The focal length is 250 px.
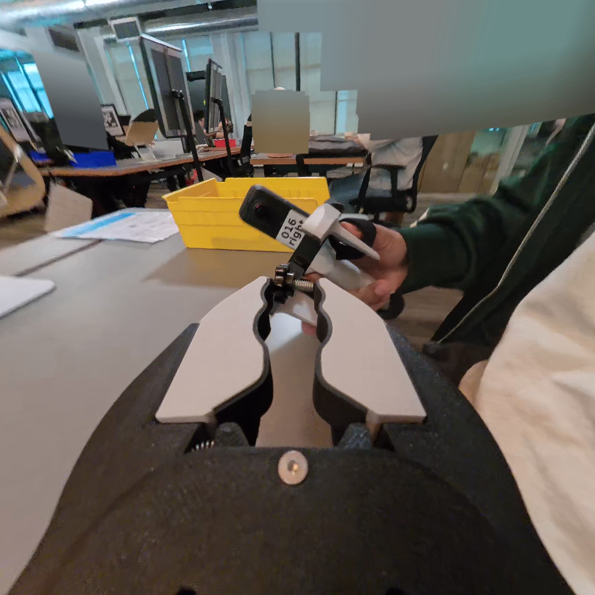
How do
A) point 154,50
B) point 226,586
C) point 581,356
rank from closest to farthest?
point 226,586, point 581,356, point 154,50

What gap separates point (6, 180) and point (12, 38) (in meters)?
8.13

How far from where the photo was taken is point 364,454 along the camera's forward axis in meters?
0.05

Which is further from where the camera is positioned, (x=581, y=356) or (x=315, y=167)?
(x=315, y=167)

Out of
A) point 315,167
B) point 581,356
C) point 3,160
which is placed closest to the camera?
point 581,356

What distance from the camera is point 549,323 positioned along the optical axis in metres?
0.22

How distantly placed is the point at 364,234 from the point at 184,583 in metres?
0.22

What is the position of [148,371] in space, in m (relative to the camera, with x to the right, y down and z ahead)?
(-0.045, 0.022, 0.075)

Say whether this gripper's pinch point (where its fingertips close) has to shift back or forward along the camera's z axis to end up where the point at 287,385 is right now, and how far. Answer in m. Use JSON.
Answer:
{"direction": "forward", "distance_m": 0.086}

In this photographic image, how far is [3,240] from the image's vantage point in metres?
2.72

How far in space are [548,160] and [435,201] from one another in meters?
3.96

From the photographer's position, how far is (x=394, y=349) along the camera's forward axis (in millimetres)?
82

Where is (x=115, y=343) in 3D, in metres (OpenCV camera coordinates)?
(-0.205, 0.052, 0.281)

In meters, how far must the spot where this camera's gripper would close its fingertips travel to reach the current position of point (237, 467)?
0.10

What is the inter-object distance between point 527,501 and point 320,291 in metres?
0.21

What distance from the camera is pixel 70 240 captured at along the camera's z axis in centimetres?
57.0

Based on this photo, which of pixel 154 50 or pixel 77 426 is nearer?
pixel 77 426

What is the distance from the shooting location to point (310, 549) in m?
0.04

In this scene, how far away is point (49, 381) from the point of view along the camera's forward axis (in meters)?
0.24

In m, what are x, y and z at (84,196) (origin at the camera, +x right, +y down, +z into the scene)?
(-1.811, -0.855, 2.121)

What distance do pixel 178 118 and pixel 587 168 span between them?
1403 millimetres

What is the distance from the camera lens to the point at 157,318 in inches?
12.56

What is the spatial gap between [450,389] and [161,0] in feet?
21.80

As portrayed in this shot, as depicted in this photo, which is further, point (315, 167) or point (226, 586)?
point (315, 167)

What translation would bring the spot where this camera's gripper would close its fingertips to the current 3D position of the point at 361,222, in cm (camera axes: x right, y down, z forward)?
(5.8, -5.8, 7.8)

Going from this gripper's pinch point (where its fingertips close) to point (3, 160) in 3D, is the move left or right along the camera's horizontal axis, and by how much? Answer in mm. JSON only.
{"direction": "left", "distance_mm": 372}

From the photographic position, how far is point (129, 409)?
6.5 cm
